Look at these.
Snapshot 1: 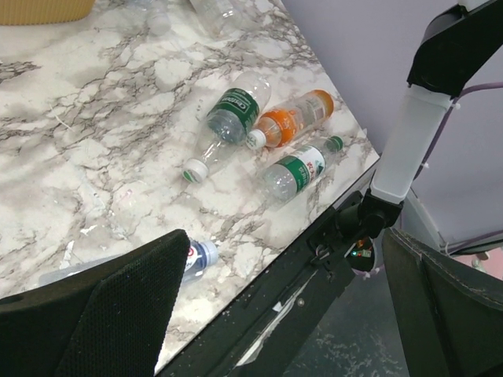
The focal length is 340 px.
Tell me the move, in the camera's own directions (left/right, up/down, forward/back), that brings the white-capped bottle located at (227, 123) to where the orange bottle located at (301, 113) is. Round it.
4 inches to the right, 2 inches up, 4 inches forward

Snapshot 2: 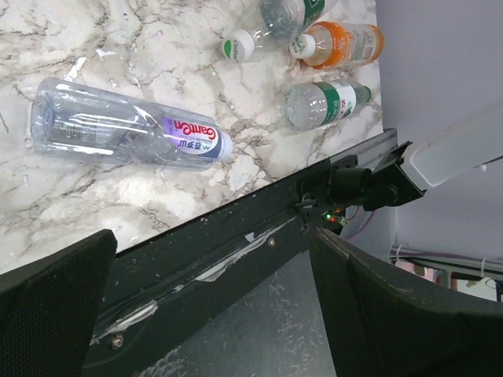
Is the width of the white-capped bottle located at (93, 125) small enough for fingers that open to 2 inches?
no

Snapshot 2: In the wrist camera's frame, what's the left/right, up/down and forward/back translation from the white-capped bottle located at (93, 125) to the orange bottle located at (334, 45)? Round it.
10 inches to the right, 6 inches up, 7 inches forward

